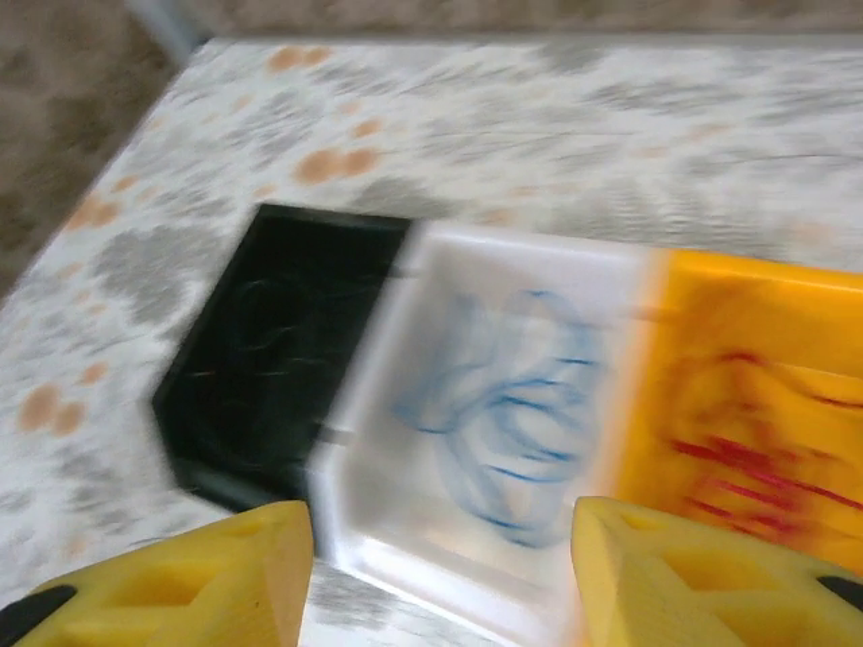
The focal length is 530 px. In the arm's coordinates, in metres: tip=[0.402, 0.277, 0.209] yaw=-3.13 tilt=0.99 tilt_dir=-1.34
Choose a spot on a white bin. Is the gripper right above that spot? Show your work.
White bin: pixel (445, 256)
Spot straight below the gripper: (570, 580)
Error right in the image: about -0.036 m
Error up in the image: about 0.154 m
Image right, in the arm's axes = (cos(yaw), sin(yaw)) = (cos(-3.13), sin(-3.13)) = (-1.000, -0.012)
Image up, in the arm's axes = (-sin(yaw), cos(yaw)) = (0.012, -1.000)
Move = error right * image right + error up * image up = -0.036 * (-1.000, -0.012) + 0.154 * (0.012, -1.000) = (0.038, -0.154) m
New position = tip + move = (0.402, 0.277) + (0.038, -0.154) = (0.440, 0.123) m
Length of the move = sqrt(0.038^2 + (-0.154)^2) = 0.159 m
Lined up (within 0.02 m)? 0.159 >= 0.02, so no
